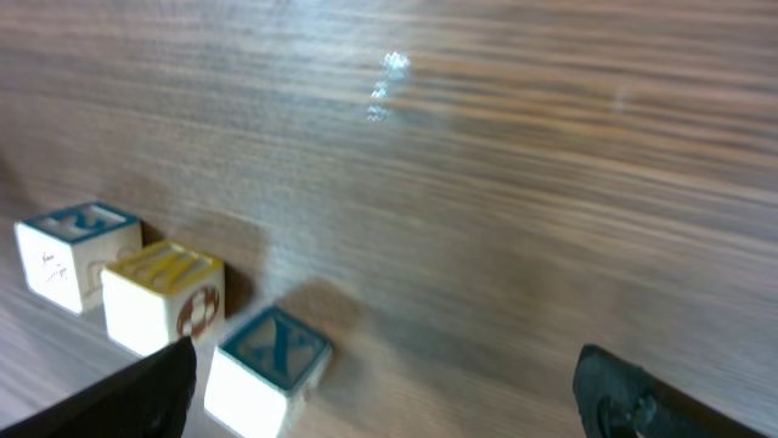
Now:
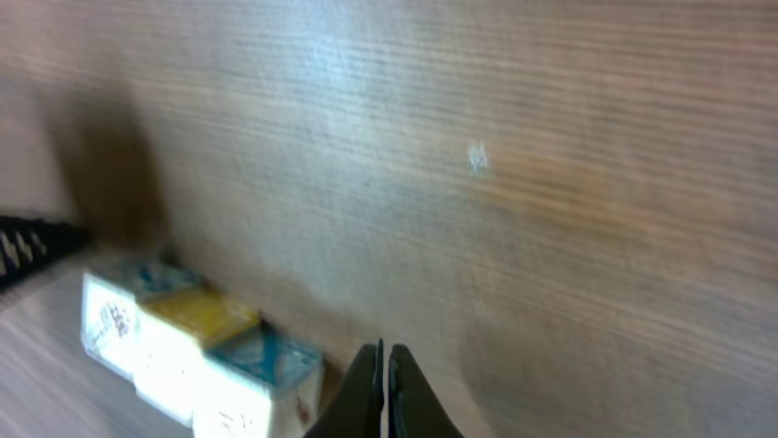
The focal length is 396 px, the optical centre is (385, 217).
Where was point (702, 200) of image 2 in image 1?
[623, 92]
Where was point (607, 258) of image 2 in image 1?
[534, 163]
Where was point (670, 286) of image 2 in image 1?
[595, 185]
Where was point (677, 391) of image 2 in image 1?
[603, 283]
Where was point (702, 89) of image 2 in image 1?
out of view
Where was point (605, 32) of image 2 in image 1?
out of view
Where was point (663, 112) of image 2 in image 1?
out of view
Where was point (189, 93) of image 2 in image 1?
[101, 32]
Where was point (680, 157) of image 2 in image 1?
[600, 48]
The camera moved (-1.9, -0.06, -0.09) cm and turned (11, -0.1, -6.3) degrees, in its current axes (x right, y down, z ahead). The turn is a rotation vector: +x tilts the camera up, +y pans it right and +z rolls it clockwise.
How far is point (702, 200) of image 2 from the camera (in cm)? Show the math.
In image 1: (623, 92)
Lens distortion: small
Without the rotation = (623, 92) rotated by (-11, 0.1, 6.3) degrees = (624, 197)
Parallax in x = 624 - 702 = -78 px
Pixels from centre = 624 - 385 = 239 px
Depth = (focal length * move right - pixels from centre * move ahead) / parallax = (396 * (-1.9) - 239 * (-0.09)) / (-78) = (-752.4 - (-21.51)) / (-78) = -730.89 / (-78) = 9.4 cm
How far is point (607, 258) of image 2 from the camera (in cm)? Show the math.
In image 1: (534, 163)
Lens distortion: small
Without the rotation = (534, 163) rotated by (-11, 0.1, 6.3) degrees = (535, 256)
Parallax in x = 535 - 607 = -72 px
Pixels from centre = 535 - 385 = 150 px
Depth = (focal length * move right - pixels from centre * move ahead) / parallax = (396 * (-1.9) - 150 * (-0.09)) / (-72) = (-752.4 - (-13.5)) / (-72) = -738.9 / (-72) = 10.3 cm
